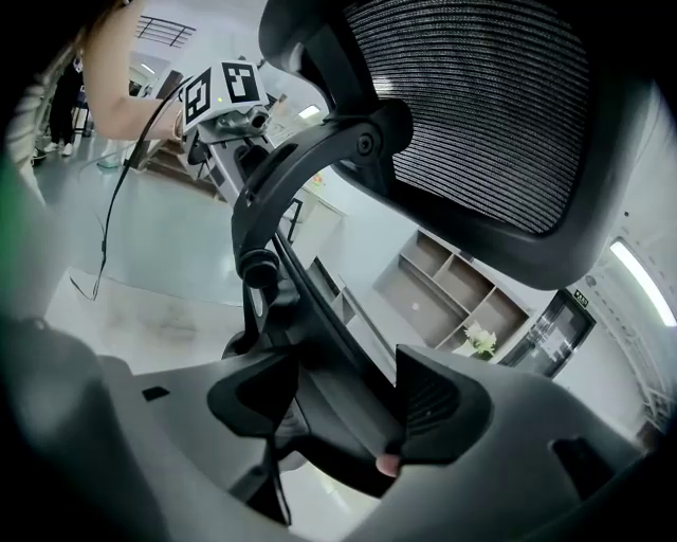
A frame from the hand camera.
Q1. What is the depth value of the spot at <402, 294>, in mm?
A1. 1163 millimeters.

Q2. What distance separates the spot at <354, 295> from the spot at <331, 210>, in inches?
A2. 37.1 inches.

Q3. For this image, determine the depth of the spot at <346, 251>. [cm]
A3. 164.4 centimeters.

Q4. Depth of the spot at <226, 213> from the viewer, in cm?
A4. 173.3 centimeters.

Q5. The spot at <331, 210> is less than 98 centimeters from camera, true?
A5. No.

